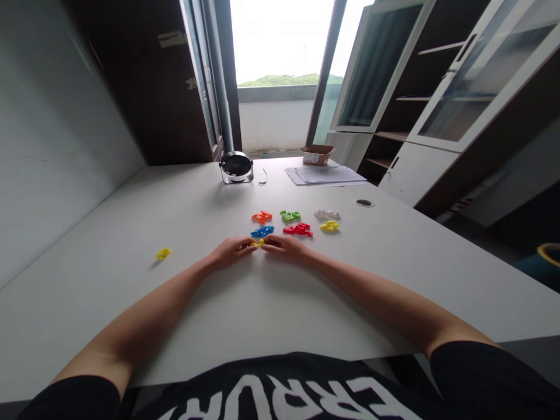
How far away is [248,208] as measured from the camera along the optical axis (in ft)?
2.224

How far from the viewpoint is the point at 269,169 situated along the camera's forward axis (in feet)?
3.306

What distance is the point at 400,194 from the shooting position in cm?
182.7

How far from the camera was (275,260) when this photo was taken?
0.463m

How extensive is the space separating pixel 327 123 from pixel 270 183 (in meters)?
1.699

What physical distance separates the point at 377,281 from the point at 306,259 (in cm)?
13.1

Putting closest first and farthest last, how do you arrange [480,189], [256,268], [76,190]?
[256,268]
[76,190]
[480,189]

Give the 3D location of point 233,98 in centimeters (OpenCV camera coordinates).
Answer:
(-44.0, -139.0, 163.9)

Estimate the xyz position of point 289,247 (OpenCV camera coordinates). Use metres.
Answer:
(0.018, 0.118, 0.440)

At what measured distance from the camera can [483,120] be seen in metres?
1.259

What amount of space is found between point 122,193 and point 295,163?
3.048 feet

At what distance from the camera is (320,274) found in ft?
1.378

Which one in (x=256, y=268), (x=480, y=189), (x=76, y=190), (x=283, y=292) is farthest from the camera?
(x=480, y=189)

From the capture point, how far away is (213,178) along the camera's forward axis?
0.878 meters

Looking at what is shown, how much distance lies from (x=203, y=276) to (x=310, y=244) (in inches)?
12.21

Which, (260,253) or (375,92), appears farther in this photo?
(375,92)

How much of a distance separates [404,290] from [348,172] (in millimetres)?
791

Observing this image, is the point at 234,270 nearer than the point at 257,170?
Yes

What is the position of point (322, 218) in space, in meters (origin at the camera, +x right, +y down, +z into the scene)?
(0.135, 0.039, 0.649)

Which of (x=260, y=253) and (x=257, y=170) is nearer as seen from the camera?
(x=260, y=253)

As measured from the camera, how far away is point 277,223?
61.4 cm

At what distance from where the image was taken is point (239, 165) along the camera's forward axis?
2.591 ft

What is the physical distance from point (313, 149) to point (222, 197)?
677mm
